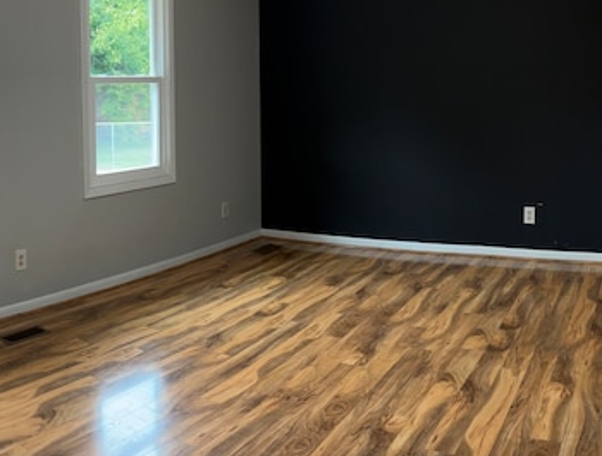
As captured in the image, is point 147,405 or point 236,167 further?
point 236,167

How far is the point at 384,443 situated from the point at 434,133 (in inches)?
141

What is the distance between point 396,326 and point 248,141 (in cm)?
268

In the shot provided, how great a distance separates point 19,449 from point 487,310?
283cm

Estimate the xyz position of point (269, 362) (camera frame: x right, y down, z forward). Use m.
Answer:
(-0.15, 0.64, 3.86)

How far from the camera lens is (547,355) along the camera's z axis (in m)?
4.00

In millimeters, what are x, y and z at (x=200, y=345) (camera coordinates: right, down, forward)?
(-515, 596, 4096)

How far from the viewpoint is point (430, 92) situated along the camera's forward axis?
6.14 m

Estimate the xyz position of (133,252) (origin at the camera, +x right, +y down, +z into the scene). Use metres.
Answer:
(-1.14, 0.16, 5.39)

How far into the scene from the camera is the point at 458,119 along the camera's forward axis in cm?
610

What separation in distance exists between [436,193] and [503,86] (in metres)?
0.92

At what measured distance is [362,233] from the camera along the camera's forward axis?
6.53 meters

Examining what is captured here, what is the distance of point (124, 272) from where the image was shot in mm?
5325

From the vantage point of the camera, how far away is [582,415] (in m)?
3.28

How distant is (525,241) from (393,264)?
1.01 m

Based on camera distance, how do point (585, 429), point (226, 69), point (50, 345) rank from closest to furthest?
point (585, 429)
point (50, 345)
point (226, 69)

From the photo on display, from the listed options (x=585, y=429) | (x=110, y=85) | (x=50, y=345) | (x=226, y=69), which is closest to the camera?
(x=585, y=429)

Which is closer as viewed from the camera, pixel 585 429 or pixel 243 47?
pixel 585 429

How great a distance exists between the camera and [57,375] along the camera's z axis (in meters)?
3.63

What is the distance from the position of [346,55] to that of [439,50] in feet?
2.38

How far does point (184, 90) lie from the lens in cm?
573

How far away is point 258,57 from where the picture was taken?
665cm

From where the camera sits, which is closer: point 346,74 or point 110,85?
point 110,85
